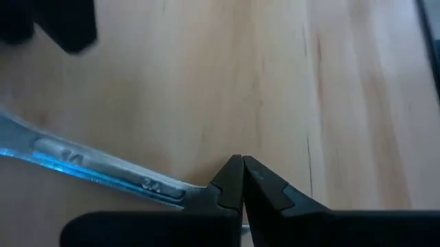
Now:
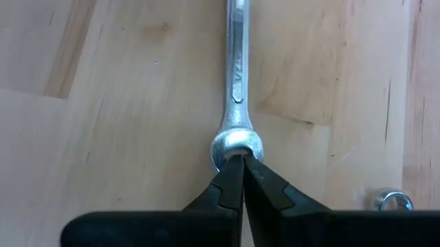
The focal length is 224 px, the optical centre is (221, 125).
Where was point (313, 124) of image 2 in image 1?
hidden
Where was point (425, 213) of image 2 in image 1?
on the gripper
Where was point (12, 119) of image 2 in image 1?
out of view
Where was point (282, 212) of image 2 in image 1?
on the gripper
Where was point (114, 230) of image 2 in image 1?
on the gripper
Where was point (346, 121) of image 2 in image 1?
hidden
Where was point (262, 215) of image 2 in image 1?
on the gripper
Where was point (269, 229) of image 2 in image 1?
on the gripper
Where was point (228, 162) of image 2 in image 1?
on the gripper
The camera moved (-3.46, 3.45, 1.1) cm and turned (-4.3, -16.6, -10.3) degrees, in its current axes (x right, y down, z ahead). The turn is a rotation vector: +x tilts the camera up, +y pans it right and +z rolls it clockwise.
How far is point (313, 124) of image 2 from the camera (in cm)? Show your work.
Match in image 1: hidden, so can't triangulate
Depth ≈ 12.3 cm
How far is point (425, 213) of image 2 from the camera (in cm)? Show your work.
Match in image 1: it moves with the camera, so can't triangulate
Depth ≈ 3.6 cm
